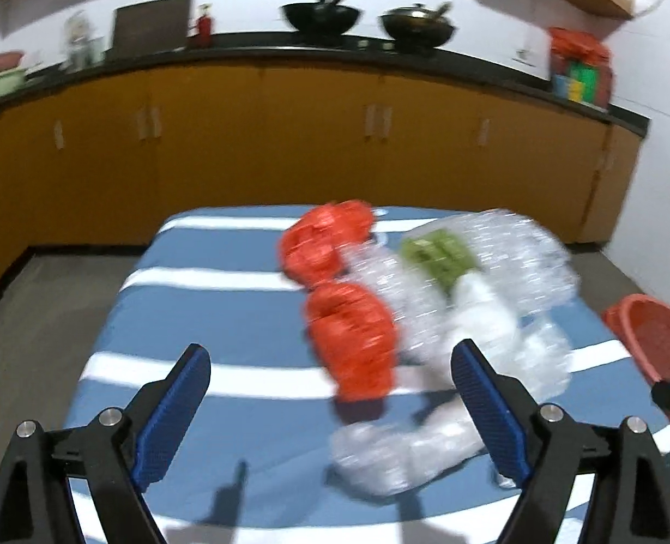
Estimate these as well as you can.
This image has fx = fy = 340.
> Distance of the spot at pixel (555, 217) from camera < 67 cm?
No
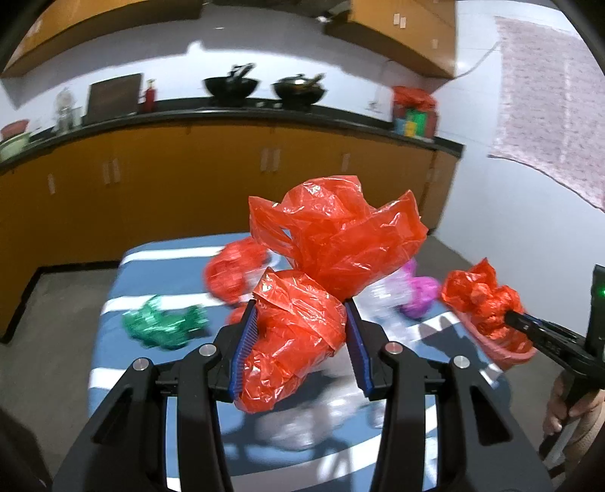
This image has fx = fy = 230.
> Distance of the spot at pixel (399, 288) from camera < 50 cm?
Yes
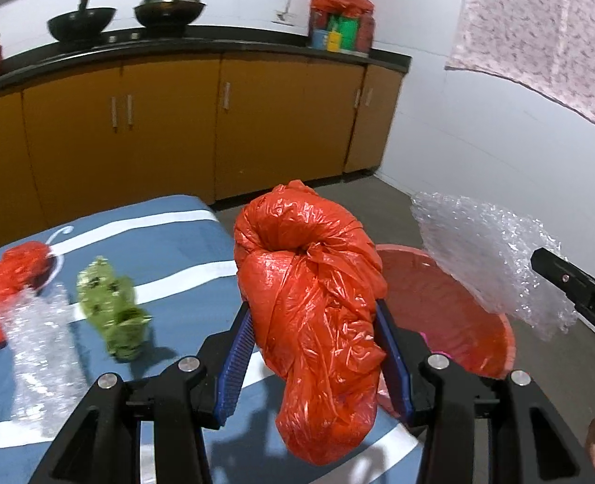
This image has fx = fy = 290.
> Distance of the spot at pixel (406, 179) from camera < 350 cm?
Yes
